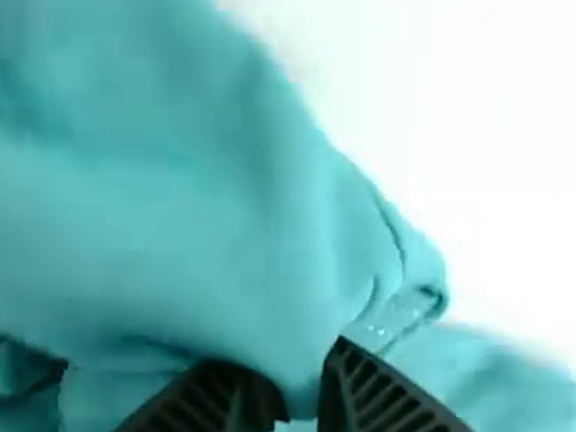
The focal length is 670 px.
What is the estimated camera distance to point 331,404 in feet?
0.390

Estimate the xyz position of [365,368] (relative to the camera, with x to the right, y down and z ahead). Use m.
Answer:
(0.014, 0.027, 0.117)

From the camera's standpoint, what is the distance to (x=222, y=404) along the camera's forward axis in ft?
0.370

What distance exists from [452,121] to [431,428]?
0.094 meters

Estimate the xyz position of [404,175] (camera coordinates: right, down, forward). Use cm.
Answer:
(3.1, -1.1, 17.7)

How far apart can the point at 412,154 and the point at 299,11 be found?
0.149 feet

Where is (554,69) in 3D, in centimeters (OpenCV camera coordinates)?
(6.6, -3.6, 16.6)

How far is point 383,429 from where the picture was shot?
0.100 metres

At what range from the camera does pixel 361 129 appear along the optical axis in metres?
0.175

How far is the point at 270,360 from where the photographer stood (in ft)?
0.416

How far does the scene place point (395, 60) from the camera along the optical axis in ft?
0.558

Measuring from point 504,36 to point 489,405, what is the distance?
0.316ft

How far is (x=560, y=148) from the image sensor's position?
0.559 feet

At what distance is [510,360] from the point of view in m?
0.181

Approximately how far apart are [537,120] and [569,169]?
1.6 cm

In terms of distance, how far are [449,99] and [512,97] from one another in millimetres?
16

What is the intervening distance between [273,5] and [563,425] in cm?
13.5

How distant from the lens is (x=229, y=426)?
0.104m
